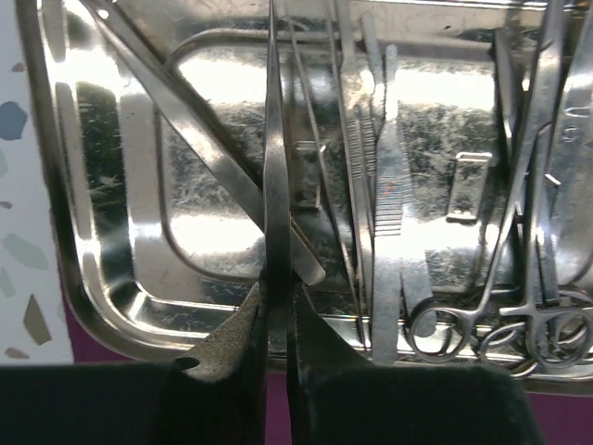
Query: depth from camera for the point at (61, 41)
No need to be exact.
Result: Approximately 12 cm.
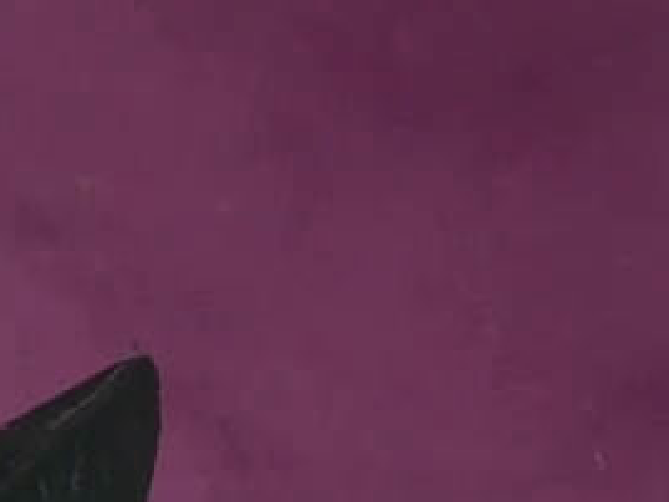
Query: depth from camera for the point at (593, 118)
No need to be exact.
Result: Approximately 21 cm.
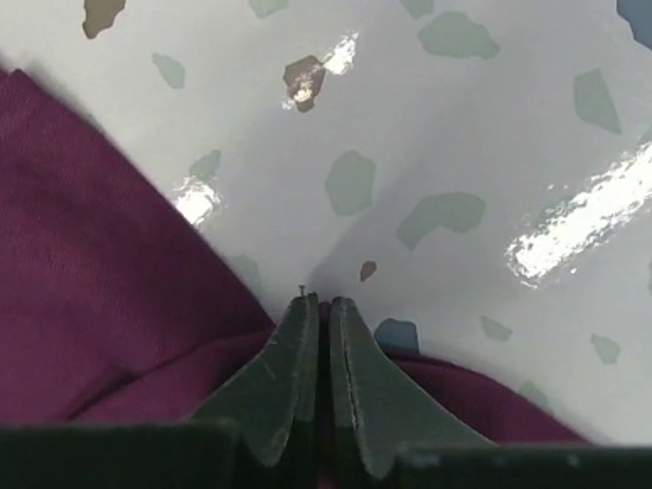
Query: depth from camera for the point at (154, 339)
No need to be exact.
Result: Approximately 15 cm.
